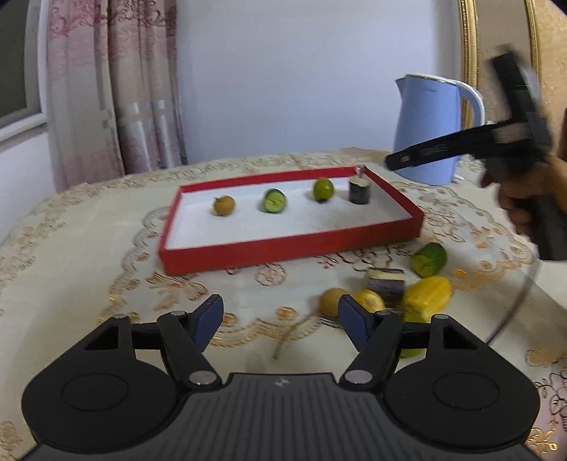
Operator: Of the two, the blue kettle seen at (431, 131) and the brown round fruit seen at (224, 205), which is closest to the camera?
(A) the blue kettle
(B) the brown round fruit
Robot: (B)
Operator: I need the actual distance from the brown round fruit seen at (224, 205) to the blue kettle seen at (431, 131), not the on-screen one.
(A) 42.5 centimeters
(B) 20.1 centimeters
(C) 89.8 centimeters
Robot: (A)
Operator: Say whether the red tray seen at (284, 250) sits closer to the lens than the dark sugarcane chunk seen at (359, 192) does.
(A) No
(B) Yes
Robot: (B)
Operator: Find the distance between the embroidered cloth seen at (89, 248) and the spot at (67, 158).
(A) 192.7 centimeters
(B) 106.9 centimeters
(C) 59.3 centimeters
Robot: (C)
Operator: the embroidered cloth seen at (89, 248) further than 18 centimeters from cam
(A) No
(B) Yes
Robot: (B)
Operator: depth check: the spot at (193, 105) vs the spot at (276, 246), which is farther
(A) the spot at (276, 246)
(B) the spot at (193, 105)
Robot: (B)
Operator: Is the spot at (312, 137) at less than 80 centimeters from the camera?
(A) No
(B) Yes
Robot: (A)
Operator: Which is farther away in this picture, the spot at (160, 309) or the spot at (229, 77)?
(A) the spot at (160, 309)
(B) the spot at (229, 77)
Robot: (B)
